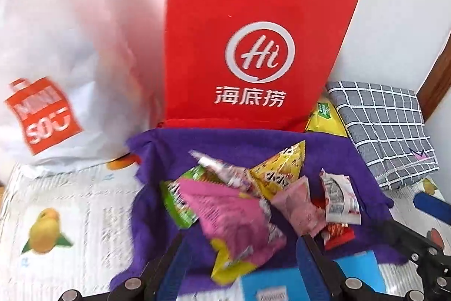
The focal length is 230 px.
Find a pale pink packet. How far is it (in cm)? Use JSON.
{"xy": [298, 209], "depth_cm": 26.8}
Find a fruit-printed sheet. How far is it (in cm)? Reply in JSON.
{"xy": [73, 220], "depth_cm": 22.5}
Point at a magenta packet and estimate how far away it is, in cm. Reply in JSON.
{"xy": [239, 223], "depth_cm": 20.0}
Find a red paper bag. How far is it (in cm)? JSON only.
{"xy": [258, 45], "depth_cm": 23.1}
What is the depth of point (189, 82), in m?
0.255
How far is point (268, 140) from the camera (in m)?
0.343
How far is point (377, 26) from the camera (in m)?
0.326
